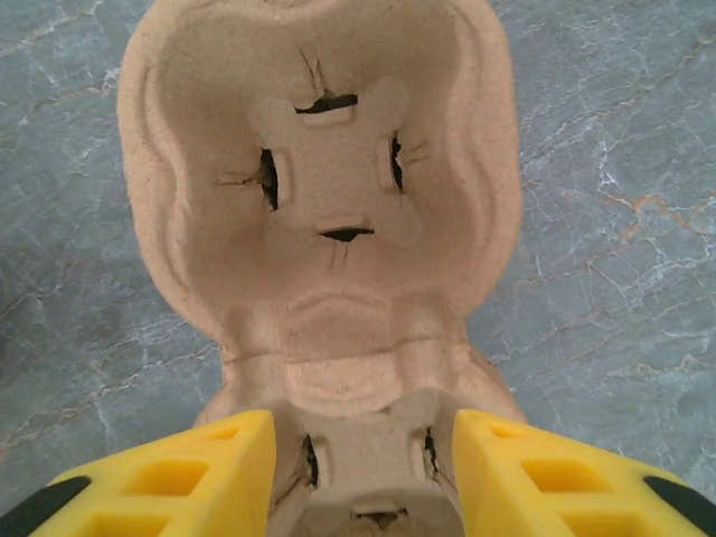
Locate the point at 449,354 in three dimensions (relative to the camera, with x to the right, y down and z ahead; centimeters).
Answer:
(2.4, 2.5, 12.3)

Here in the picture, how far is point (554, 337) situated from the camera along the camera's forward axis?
0.221 meters

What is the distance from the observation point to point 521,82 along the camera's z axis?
22.4 centimetres

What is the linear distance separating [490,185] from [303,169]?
0.072m

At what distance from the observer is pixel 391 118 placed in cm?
15.3

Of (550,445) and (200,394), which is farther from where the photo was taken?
(200,394)

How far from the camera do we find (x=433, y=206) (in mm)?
137

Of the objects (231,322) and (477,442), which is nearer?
(477,442)

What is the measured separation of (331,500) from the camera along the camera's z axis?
169 millimetres

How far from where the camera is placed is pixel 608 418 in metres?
0.220

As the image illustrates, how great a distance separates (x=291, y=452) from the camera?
160 mm

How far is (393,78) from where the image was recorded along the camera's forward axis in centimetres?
14.3

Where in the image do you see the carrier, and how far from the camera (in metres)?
(323, 189), 0.159 metres

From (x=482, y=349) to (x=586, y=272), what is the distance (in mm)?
66

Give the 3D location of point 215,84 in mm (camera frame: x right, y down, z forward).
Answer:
(-45, -56, 134)

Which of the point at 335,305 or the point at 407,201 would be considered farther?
the point at 407,201

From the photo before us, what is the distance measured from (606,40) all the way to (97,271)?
0.290 m

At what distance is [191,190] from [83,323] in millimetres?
152
